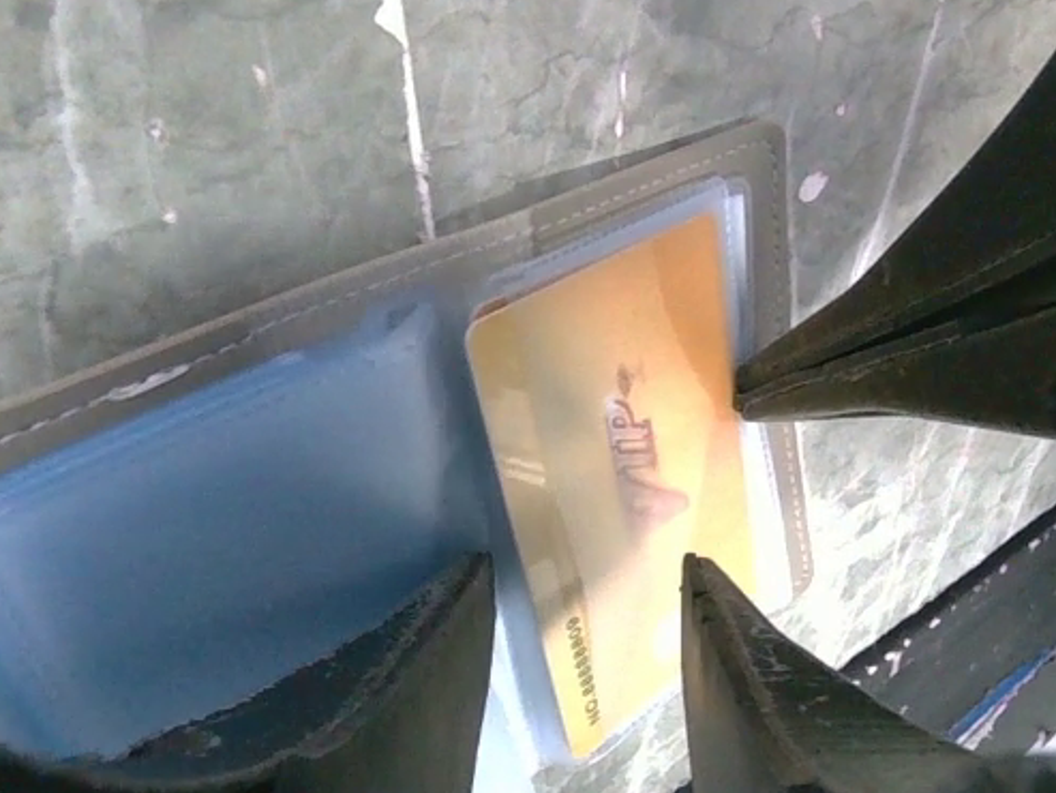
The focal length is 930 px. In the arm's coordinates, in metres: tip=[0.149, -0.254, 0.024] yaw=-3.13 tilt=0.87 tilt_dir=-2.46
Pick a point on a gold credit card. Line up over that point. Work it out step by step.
Gold credit card: pixel (600, 354)
Where the gripper would land: (558, 556)
Gap right in the image ~ 0.009 m
Gap up in the image ~ 0.033 m
Image right, in the arm's axes = (cos(yaw), sin(yaw)) = (cos(-3.13), sin(-3.13)) = (-1.000, -0.012)
Image up, in the arm's axes = (-sin(yaw), cos(yaw)) = (0.012, -1.000)
Move = gap right * image right + gap up * image up = 0.009 * (-1.000, -0.012) + 0.033 * (0.012, -1.000) = (-0.009, -0.033) m
New position = tip + move = (0.149, -0.254) + (-0.009, -0.033) = (0.140, -0.287) m
Distance to move = sqrt((-0.009)**2 + (-0.033)**2) = 0.034 m
Lined up before the move (within 0.02 m)? 0.034 >= 0.02, so no
